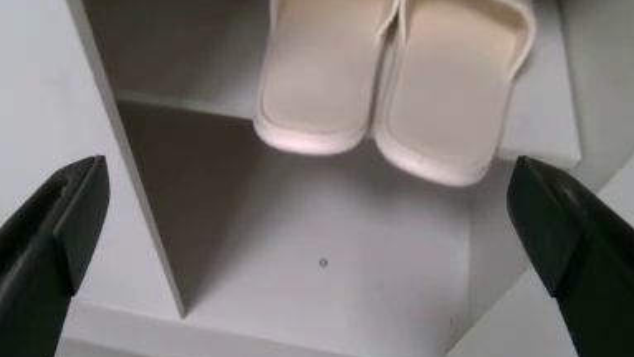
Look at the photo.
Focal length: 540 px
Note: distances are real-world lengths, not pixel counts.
Point <287, 336> and point <595, 344> sit about 0.42 metres from each other.
Going straight from point <204, 301> to point <234, 32> covers 0.25 metres.
distance from point <580, 328> to point <4, 15> is roughly 0.26 metres
In this photo, of point <48, 73> and point <204, 301>, the one closer to the camera is point <48, 73>.
In this image, the depth of point <4, 15> is roughly 0.24 metres.
Between point <580, 328> and point <234, 32>, the one that comes first in depth is point <580, 328>.
Comparing point <595, 344> with point <287, 336>, the object at greater depth is point <287, 336>.
